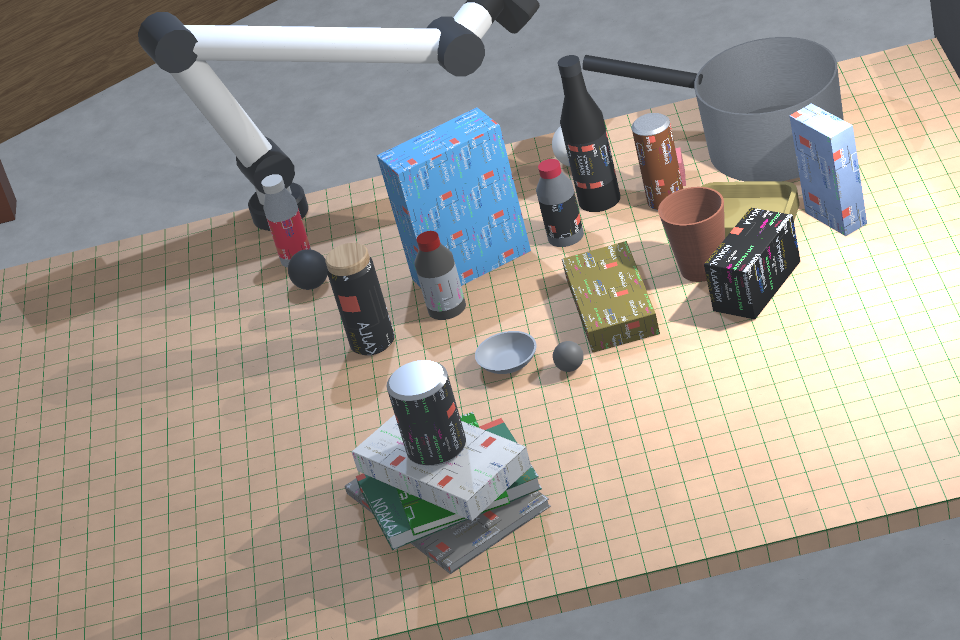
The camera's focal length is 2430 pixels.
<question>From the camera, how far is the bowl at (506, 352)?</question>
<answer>10.4 feet</answer>
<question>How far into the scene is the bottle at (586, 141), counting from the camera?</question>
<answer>10.9 feet</answer>
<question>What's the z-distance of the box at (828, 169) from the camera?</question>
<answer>10.4 feet</answer>
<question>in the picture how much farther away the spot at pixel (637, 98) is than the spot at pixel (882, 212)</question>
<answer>6.4 feet</answer>
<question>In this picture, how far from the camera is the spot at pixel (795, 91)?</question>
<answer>11.5 feet</answer>
